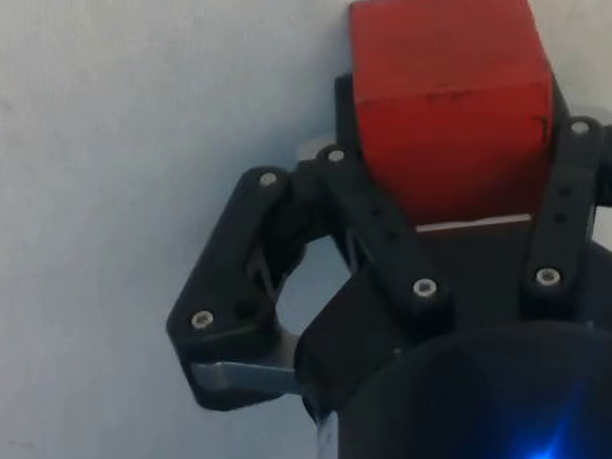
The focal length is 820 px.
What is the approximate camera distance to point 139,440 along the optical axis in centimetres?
36.1

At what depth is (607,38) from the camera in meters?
0.256

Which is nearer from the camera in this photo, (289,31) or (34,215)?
(289,31)

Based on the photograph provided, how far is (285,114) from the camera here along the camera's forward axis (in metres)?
0.259

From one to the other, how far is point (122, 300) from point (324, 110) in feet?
0.348

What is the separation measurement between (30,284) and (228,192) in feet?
0.256

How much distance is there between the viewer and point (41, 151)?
25.8cm

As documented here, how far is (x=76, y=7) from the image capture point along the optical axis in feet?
0.750

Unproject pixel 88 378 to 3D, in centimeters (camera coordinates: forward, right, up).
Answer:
(33.0, -8.5, -5.8)

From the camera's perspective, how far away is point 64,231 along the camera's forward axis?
0.280 meters

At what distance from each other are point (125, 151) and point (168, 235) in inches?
1.48

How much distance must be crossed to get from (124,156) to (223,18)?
0.057 metres

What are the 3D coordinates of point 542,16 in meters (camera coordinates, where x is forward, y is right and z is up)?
(0.248, 0.072, 0.065)

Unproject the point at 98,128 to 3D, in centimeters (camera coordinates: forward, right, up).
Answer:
(25.4, -6.3, 3.1)

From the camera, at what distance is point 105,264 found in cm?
29.1

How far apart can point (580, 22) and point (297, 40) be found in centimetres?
8.7

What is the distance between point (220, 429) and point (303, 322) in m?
0.072

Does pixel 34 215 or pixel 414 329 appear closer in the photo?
pixel 414 329

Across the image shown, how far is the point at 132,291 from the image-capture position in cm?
30.1

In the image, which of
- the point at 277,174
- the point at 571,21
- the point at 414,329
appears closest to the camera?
the point at 414,329

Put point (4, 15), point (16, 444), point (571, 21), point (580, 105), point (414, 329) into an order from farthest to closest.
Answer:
point (16, 444) > point (580, 105) > point (571, 21) > point (4, 15) > point (414, 329)

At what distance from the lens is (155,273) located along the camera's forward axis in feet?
0.975

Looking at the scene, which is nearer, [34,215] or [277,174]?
[277,174]
